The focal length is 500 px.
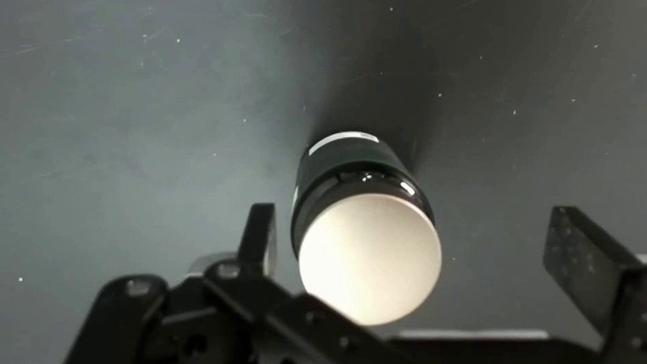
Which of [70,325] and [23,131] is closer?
[23,131]

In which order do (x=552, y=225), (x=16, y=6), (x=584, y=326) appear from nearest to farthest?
(x=552, y=225)
(x=16, y=6)
(x=584, y=326)

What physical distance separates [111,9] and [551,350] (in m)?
0.267

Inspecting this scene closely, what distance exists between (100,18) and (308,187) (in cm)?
15.8

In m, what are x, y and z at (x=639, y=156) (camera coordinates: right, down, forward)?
(0.187, -0.015, 0.301)

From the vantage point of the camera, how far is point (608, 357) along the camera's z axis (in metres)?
0.082

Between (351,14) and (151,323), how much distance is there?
217 mm

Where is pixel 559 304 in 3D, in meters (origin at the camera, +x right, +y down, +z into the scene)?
(0.152, 0.079, 0.329)

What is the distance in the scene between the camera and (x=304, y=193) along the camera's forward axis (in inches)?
8.30

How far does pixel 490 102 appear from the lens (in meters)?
0.290

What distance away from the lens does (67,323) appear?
0.326m

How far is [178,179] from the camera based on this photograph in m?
0.299

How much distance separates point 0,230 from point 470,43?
0.981ft

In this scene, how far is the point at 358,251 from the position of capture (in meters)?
0.183

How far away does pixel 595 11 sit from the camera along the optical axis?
27.7 cm

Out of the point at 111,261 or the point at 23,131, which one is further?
the point at 111,261

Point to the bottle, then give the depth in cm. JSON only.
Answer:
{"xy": [352, 158], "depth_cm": 21.8}

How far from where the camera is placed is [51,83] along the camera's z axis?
28.2 cm
